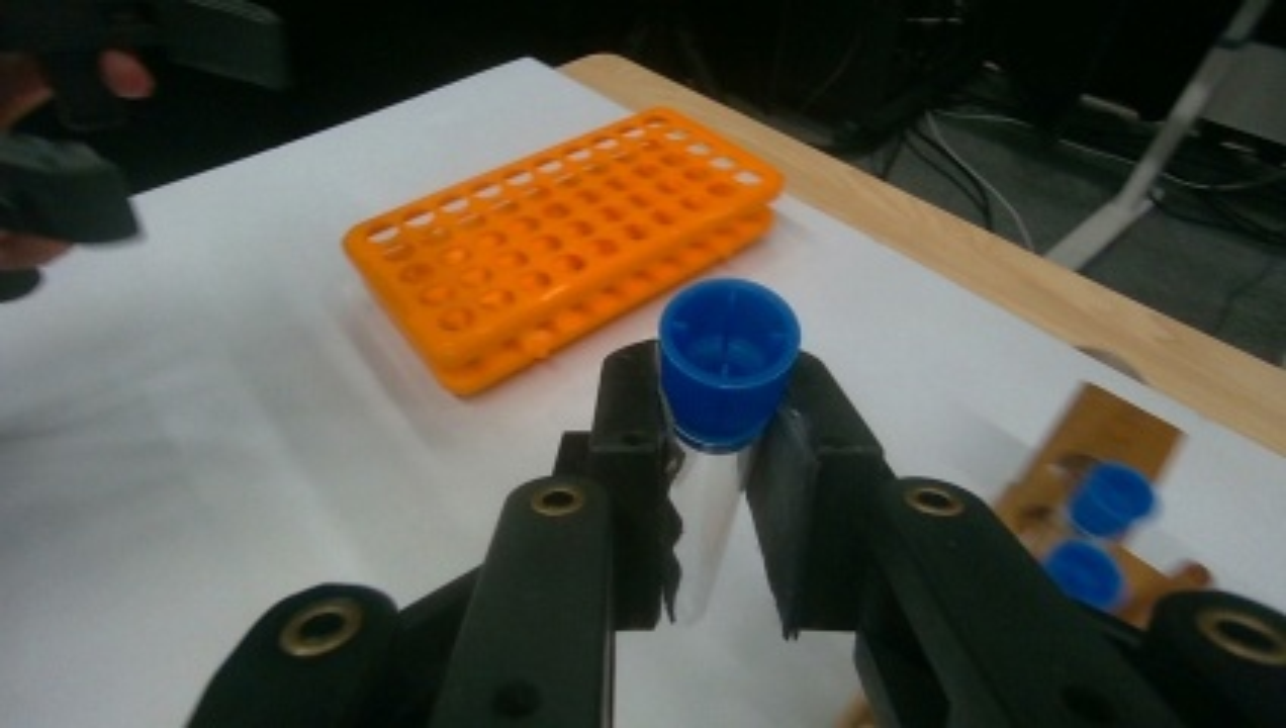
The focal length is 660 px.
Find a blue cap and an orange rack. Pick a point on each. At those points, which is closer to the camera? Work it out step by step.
Blue cap: at (729, 326), depth ~ 7.2 cm
Orange rack: at (520, 256), depth ~ 36.1 cm
Depths: 7.2 < 36.1
Closer: blue cap
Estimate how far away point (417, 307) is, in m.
0.329
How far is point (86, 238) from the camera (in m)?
0.162
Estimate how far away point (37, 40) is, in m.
0.201
